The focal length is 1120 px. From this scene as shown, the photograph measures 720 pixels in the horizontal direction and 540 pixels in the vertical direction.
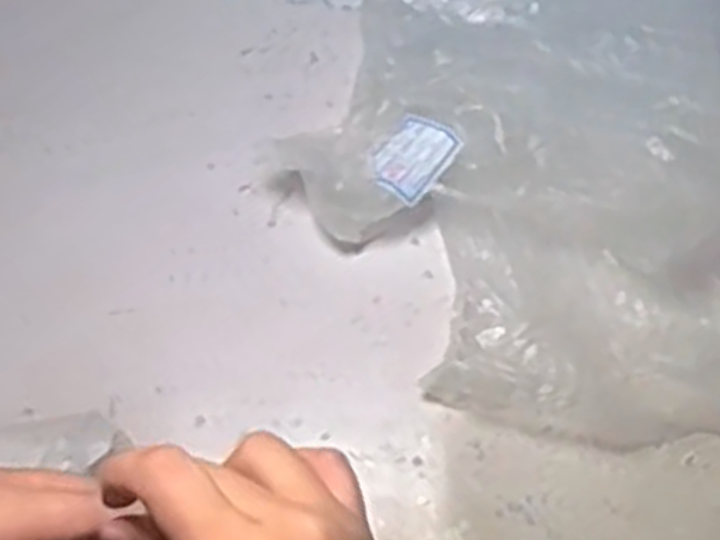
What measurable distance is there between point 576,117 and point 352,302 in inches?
6.85

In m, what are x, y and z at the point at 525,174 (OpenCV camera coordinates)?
(0.097, -0.056, 0.653)

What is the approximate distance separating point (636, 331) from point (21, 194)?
1.309 feet

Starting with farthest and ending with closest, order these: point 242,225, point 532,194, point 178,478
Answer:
point 242,225, point 532,194, point 178,478

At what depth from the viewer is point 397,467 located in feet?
2.116

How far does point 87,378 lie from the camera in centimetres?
67.5

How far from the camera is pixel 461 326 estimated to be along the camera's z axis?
2.112ft

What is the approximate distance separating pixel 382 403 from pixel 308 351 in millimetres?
56

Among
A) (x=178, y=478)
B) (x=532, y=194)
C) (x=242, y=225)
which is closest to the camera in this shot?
(x=178, y=478)

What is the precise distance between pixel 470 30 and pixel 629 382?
0.226 metres

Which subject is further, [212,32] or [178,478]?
[212,32]

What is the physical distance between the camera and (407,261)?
70.0cm

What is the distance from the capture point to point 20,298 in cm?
70.0

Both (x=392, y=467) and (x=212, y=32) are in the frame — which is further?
(x=212, y=32)

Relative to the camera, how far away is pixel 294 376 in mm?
671

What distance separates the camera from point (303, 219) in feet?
2.352

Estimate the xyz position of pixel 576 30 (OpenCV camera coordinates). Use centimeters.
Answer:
(12.6, -14.0, 65.0)

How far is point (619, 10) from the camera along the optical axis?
0.645 m

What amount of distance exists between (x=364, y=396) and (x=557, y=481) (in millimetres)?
124

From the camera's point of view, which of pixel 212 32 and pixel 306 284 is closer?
pixel 306 284

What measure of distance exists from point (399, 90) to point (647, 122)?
148mm

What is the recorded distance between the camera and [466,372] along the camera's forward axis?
2.051 feet

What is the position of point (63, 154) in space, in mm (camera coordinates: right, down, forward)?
(-193, -75, 741)
